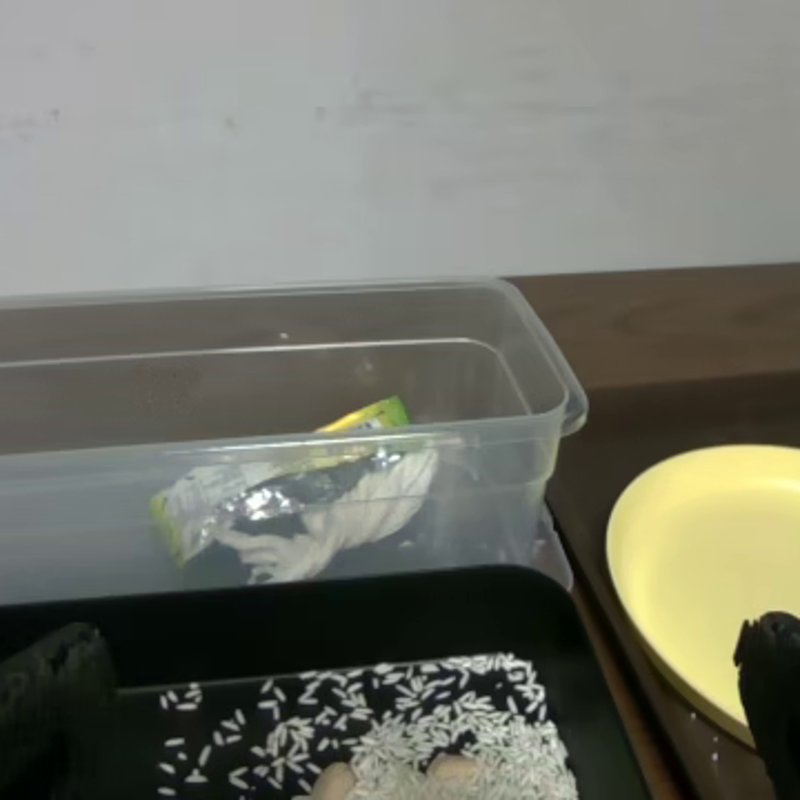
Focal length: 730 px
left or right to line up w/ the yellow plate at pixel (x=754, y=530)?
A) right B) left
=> A
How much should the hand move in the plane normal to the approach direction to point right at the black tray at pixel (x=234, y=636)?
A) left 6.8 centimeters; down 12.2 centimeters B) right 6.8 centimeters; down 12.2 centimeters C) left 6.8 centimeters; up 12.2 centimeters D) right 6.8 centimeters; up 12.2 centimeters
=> A
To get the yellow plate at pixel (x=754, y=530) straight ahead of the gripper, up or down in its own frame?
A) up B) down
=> B
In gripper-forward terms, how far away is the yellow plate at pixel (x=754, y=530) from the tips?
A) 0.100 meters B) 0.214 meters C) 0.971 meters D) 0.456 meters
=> B
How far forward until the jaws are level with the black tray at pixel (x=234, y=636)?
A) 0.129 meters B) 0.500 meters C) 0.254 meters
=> A
